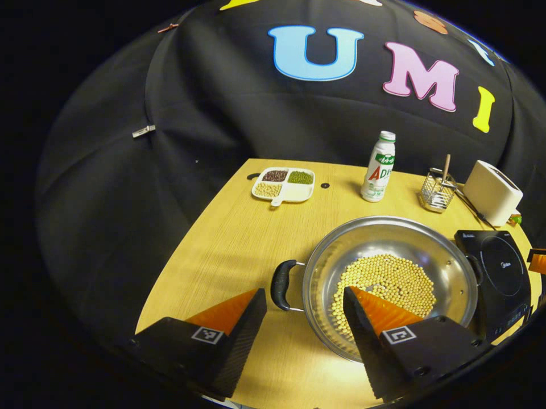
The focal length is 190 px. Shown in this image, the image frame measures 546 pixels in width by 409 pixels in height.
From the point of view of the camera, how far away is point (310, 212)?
40.4 cm

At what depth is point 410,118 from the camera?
478 mm

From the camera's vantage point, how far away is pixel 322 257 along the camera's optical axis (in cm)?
23.9

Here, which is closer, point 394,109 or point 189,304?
point 189,304

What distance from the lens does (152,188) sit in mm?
639

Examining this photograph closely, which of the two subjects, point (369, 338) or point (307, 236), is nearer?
point (369, 338)

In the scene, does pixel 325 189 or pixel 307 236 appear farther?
pixel 325 189

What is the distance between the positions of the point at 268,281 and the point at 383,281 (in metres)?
0.193

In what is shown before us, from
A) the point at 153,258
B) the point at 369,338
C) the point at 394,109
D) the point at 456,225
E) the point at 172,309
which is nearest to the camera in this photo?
the point at 369,338

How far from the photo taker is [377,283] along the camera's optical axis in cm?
23.6

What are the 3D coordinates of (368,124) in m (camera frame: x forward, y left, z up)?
(0.548, -0.342, 0.345)

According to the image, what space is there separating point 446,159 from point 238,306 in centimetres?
62.0

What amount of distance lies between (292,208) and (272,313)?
26.7 centimetres

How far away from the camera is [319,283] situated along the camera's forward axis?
23.0 centimetres

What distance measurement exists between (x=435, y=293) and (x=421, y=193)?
35.5 centimetres

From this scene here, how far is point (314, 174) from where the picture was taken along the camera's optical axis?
0.556m

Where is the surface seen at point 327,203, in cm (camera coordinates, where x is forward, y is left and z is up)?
(42.9, -13.3, 0.3)

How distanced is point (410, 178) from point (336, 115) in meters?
0.373

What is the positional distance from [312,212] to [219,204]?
0.757 ft

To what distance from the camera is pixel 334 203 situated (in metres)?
0.427

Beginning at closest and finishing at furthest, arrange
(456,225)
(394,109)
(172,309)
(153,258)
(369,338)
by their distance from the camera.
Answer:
(369,338) → (172,309) → (456,225) → (394,109) → (153,258)

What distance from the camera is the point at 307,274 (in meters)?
0.210

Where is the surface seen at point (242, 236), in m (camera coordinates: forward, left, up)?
(0.356, 0.062, -0.072)
